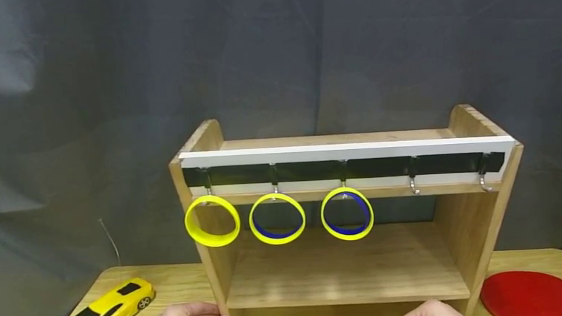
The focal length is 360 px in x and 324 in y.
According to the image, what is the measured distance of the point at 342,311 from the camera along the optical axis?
61.4cm

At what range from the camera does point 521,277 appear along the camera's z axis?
0.603m

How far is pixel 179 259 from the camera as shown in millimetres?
801

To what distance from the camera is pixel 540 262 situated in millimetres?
649

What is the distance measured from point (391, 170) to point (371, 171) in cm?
2.3

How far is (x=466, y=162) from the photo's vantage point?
410mm

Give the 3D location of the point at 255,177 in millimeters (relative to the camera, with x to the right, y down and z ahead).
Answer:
(-29, 25, 425)

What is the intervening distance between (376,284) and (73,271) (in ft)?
1.932

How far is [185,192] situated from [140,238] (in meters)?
0.385

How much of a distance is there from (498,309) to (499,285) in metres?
0.057

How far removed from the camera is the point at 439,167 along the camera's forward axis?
1.333 feet

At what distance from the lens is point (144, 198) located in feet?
2.265

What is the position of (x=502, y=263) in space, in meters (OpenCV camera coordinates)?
(0.438, 0.231, 0.660)

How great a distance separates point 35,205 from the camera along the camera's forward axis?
1.964 ft

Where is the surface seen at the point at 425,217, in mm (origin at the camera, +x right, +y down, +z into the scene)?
(274, 124, 656)

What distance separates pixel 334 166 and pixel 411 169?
0.290 feet

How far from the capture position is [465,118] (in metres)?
0.498
